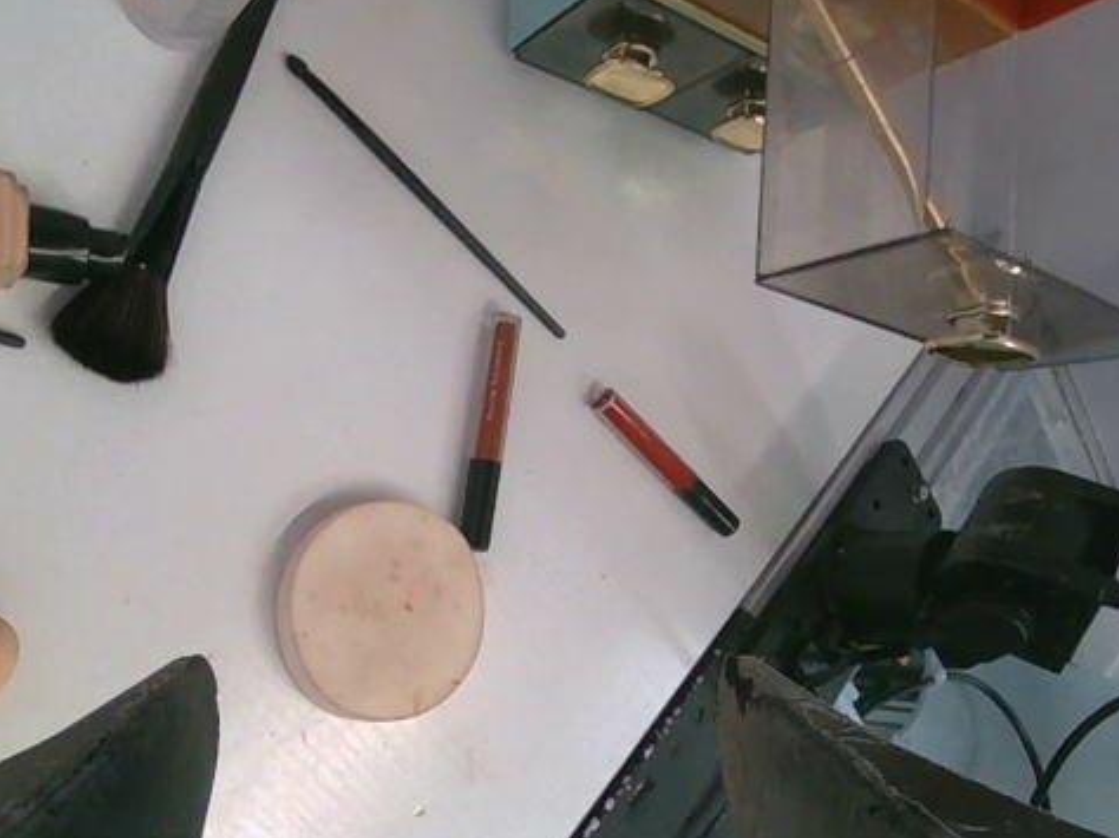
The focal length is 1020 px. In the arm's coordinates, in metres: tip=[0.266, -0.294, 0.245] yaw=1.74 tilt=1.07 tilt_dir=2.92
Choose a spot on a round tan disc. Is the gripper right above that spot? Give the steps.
Round tan disc: at (383, 581)
Spot straight below the gripper: (76, 649)
Gap right in the picture ≈ 0.113 m
Gap up in the picture ≈ 0.024 m
Picture right, in the arm's axes = (cos(yaw), sin(yaw)) = (cos(1.74), sin(1.74)) = (-0.168, 0.986)
Picture up, in the arm's axes = (-sin(yaw), cos(yaw)) = (-0.986, -0.168)
Move = gap right × picture right + gap up × picture up = 0.113 × (-0.168, 0.986) + 0.024 × (-0.986, -0.168) = (-0.043, 0.107) m
New position = tip + move = (0.266, -0.294) + (-0.043, 0.107) = (0.223, -0.187) m
Length of the move = √((-0.043)² + 0.107²) = 0.115 m
Lined up (within 0.02 m)? 0.115 ≥ 0.02, so no
